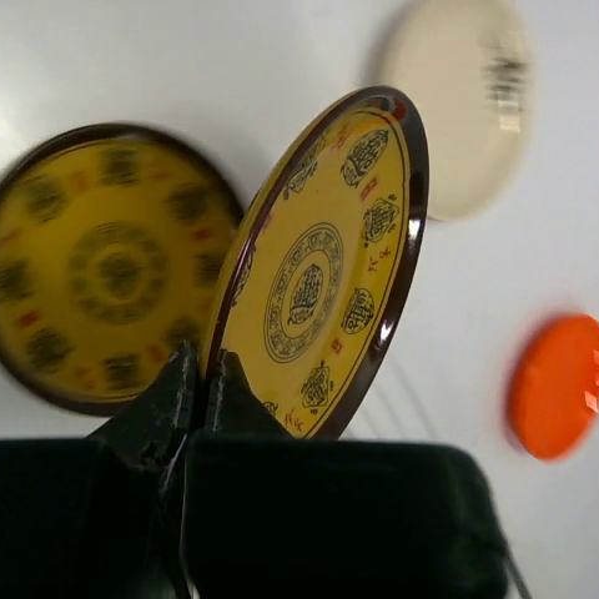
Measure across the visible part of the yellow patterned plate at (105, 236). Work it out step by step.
True size: about 14.3 cm
Edges: (50, 401), (141, 127)
Size in the image = sqrt((141 - 50)^2 + (401 - 127)^2) = 289 px
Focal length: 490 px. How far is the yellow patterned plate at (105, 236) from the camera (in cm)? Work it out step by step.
Distance from the camera = focal length * true size / size in the image = 490 * 14.3 / 289 = 24.2 cm
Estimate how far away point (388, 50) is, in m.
0.311
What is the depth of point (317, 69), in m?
0.292
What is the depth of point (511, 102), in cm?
36.5
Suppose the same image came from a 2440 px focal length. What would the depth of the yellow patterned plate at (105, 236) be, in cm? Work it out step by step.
Distance from the camera = focal length * true size / size in the image = 2440 * 14.3 / 289 = 120.7 cm
